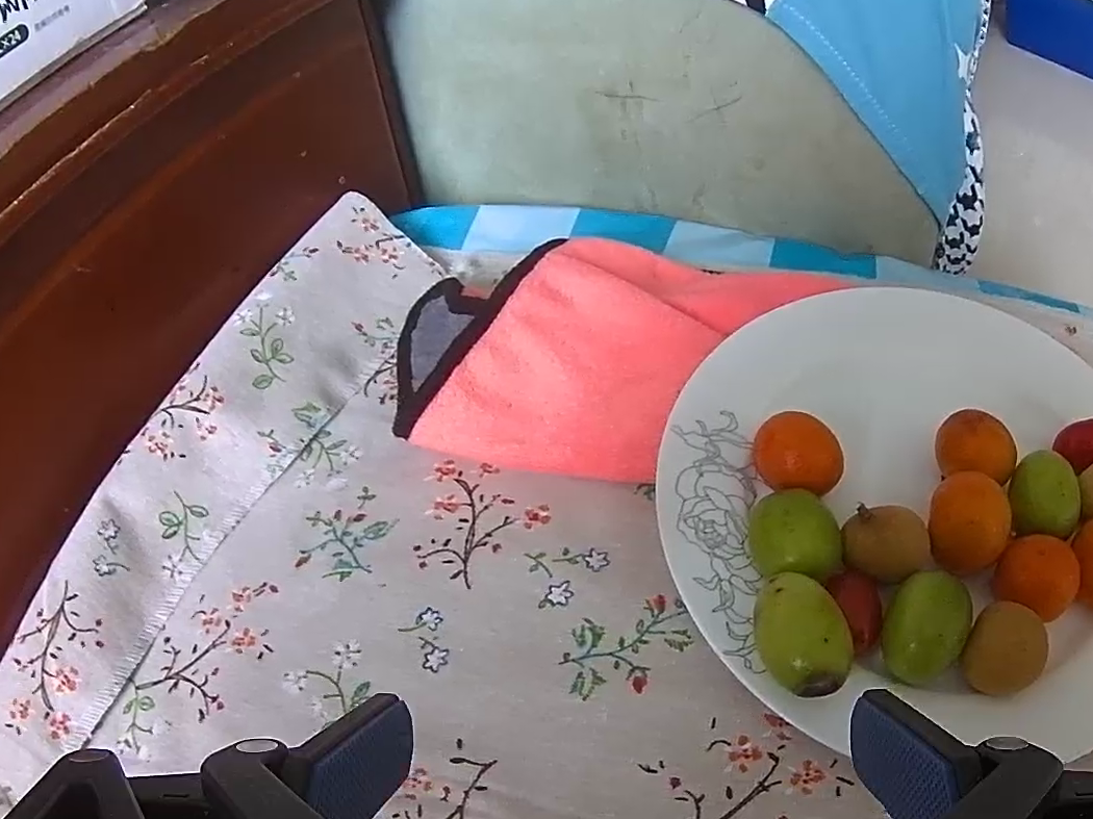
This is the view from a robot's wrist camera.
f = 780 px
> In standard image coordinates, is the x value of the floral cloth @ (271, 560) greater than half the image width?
no
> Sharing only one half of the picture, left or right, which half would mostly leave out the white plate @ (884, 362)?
left
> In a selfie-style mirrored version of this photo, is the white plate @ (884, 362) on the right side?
no
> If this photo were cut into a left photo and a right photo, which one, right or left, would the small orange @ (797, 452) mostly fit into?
right
